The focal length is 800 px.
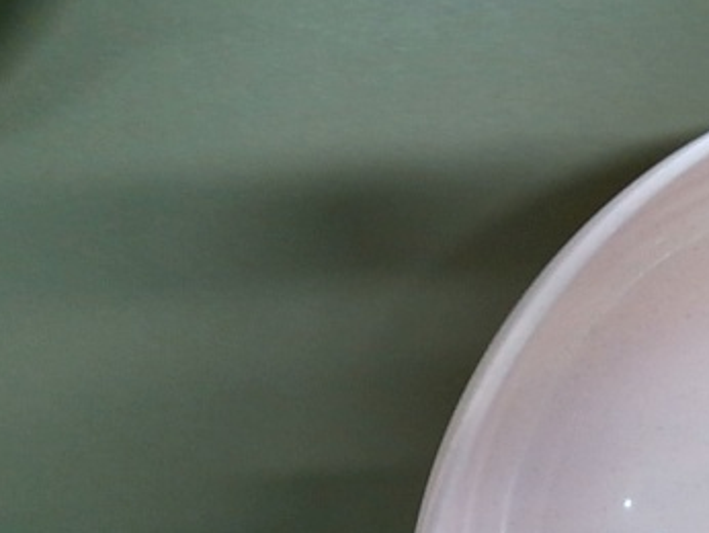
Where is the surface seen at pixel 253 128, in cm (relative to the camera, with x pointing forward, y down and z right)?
(19.8, -3.3, -2.4)

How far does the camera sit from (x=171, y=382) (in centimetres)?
21.3

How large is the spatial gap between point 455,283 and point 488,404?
0.068 metres

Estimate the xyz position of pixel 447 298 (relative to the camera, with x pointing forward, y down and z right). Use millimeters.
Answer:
(202, 8, 24)

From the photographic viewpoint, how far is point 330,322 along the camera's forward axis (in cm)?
20.6

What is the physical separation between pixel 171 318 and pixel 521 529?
102 millimetres

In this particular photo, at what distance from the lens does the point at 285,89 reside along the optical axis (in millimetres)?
196

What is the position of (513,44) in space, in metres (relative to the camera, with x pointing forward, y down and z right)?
(0.189, -0.053, 0.038)

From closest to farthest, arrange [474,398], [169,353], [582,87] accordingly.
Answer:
[474,398]
[582,87]
[169,353]

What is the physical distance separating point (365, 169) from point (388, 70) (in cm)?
2.4

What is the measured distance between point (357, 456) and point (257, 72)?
0.100 m

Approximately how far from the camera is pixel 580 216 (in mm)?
196

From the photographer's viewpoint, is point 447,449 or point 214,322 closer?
point 447,449

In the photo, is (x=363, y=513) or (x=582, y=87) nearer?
(x=582, y=87)

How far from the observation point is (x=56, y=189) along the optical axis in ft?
0.673

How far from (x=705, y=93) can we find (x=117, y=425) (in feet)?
0.565

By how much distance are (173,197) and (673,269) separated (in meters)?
0.120

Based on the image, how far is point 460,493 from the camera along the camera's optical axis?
15.1 centimetres

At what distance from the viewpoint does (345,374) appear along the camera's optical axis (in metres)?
0.208

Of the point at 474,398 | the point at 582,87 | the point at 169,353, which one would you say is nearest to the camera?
the point at 474,398

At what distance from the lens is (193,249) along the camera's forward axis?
205mm

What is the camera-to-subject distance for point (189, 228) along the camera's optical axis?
0.204 m

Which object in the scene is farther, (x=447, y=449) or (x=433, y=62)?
(x=433, y=62)
